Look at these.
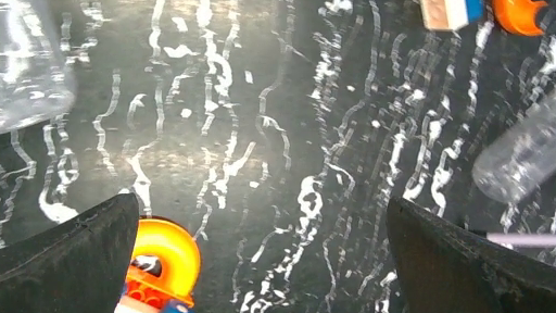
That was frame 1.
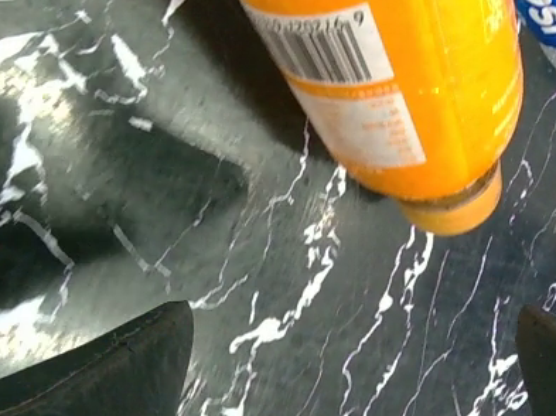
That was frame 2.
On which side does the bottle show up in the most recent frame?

right

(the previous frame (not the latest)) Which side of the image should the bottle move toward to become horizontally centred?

left

